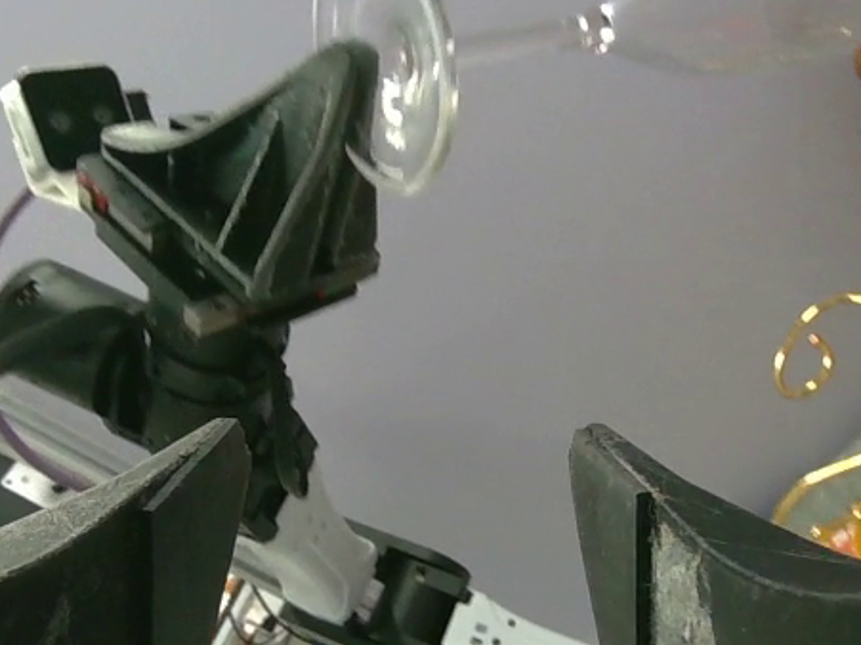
[request] Tool tip moves 7.2 cm along its heading. Still short of the thin stem at (x=573, y=33) afterwards? Reply YES or NO.
[reply] YES
[request] How much left-right adjustment before the fingers are lined up with the thin stem at (x=573, y=33)?
[reply] right by 4.6 cm
